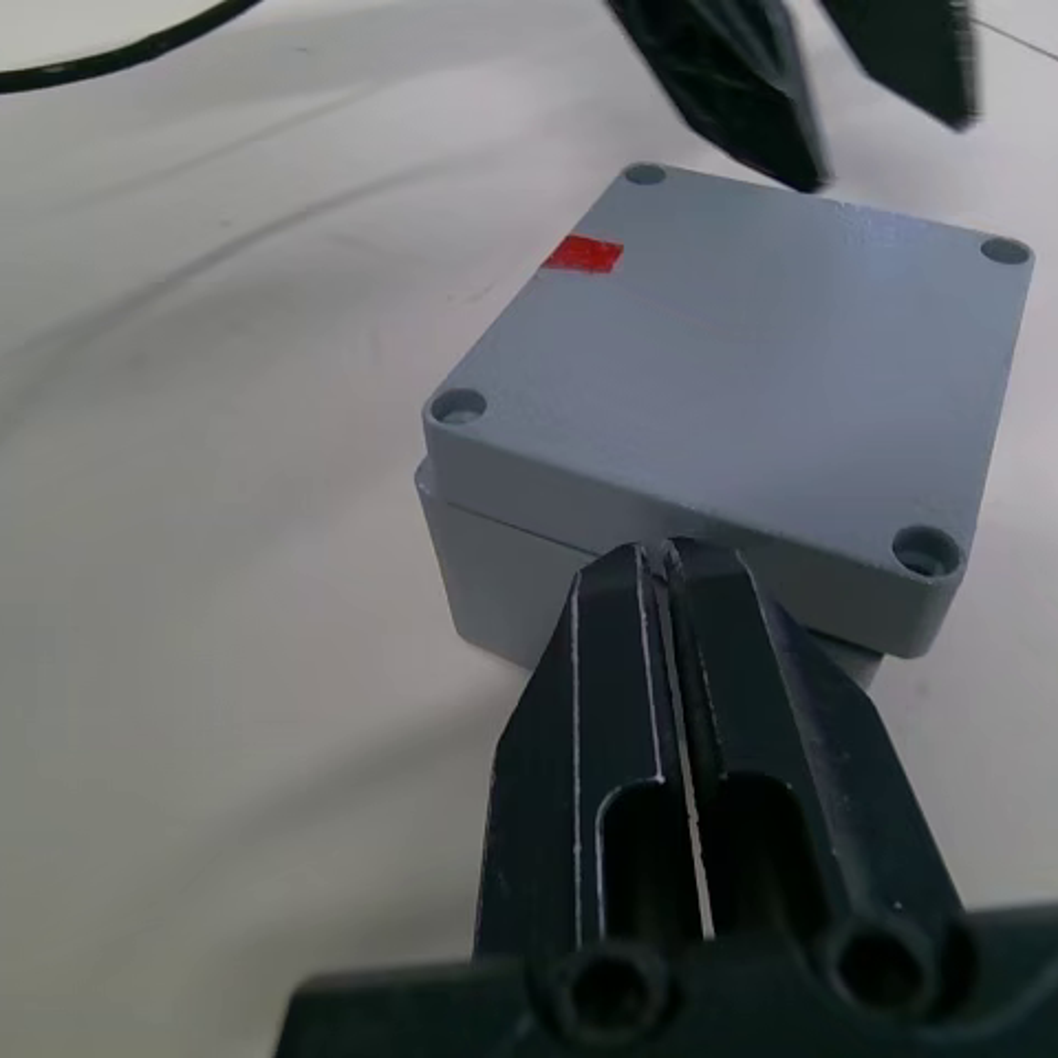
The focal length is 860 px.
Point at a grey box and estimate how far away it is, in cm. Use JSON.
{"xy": [474, 552], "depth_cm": 12.6}
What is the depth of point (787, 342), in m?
0.120
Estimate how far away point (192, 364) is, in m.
0.197
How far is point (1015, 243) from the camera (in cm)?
13.5
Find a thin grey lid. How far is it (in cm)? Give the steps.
Location: (763, 331)
Opposite edges: (512, 300), (987, 458)
Size in pixels = √((987 − 512)² + (458 − 300)²) = 501 px
Real size ≈ 6.8 cm
Depth = focal length × real size ÷ size in pixels = 860 × 6.8 ÷ 501 = 11.7 cm
